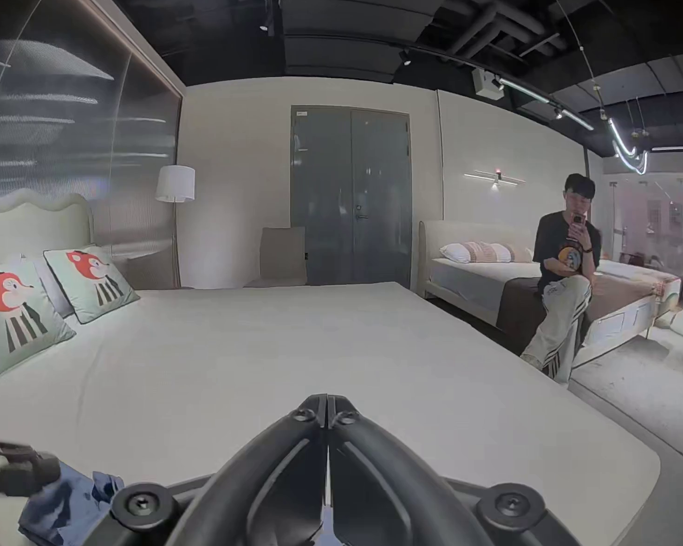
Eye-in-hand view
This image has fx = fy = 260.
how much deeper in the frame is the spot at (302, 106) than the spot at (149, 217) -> 0.64 metres more distance.
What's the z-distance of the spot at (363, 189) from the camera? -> Approximately 2.96 metres.
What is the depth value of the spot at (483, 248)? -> I'd estimate 2.71 metres.
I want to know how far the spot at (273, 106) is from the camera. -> Approximately 2.64 metres.
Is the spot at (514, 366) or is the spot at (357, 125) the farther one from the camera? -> The spot at (357, 125) is deeper.
